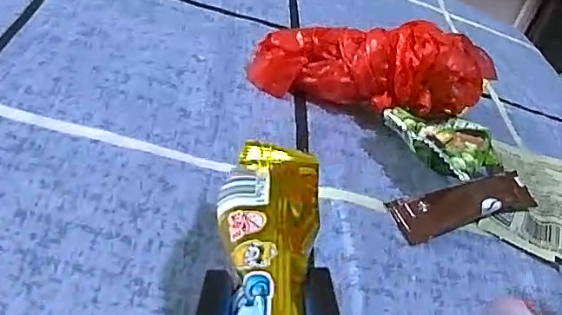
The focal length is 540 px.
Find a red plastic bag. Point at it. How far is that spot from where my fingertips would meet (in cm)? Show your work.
Where the fingertips would meet: at (262, 284), depth: about 13.1 cm
Red plastic bag: at (423, 68), depth: about 26.3 cm
Forward = object depth - fingertip depth = 26.3 - 13.1 = 13.2 cm
Right of the fingertips: about 8.2 cm
Down from the fingertips: about -7.4 cm
Distance = sqrt(forward^2 + right^2 + down^2) = sqrt(13.2^2 + 8.2^2 + (-7.4)^2) = 17.2 cm
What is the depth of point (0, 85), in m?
0.225
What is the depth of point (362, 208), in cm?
24.0
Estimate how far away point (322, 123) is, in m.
0.283
